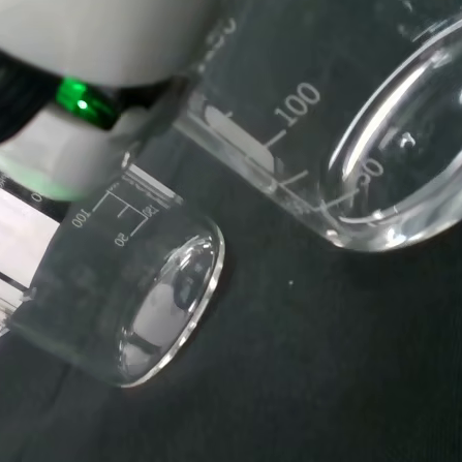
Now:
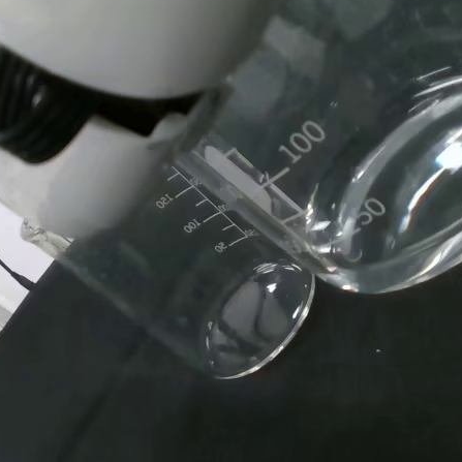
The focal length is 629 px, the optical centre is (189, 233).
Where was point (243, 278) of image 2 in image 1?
[156, 271]
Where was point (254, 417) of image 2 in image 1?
[166, 412]
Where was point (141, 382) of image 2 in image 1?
[59, 426]
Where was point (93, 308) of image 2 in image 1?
[25, 370]
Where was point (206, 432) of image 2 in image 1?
[117, 452]
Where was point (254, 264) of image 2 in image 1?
[164, 250]
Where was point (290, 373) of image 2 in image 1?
[203, 348]
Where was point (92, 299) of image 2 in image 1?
[25, 361]
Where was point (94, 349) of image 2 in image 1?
[21, 411]
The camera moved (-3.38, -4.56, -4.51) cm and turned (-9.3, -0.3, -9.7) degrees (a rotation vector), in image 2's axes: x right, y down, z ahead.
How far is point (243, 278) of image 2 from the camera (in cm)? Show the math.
Match in image 1: (156, 271)
Lens distortion: small
Corrected for the turn = (156, 271) rotated by (9.3, 0.3, 9.7) degrees = (162, 163)
Shift in y = 163 - 278 = -115 px
Pixels from centre = 163 - 233 = -70 px
Depth = (focal length * move down - pixels from centre * move ahead) / shift = (629 * (-4.56) - (-70) * (-4.51)) / (-115) = (-2868.24 - 315.7) / (-115) = -3183.94 / (-115) = 27.7 cm
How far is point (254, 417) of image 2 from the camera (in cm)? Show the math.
Match in image 1: (166, 412)
Lens distortion: small
Corrected for the turn = (166, 412) rotated by (9.3, 0.3, 9.7) degrees = (150, 300)
Shift in y = 300 - 417 = -117 px
Pixels from centre = 300 - 233 = 67 px
Depth = (focal length * move down - pixels from centre * move ahead) / shift = (629 * (-4.56) - 67 * (-4.51)) / (-117) = (-2868.24 - (-302.17)) / (-117) = -2566.07 / (-117) = 21.9 cm
